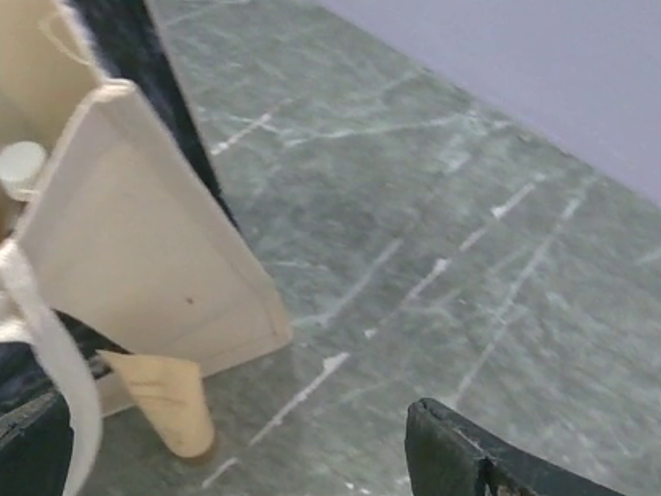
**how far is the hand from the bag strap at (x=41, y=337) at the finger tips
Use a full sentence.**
The distance separating the bag strap at (x=41, y=337) from the fingertips is 4.2 inches.

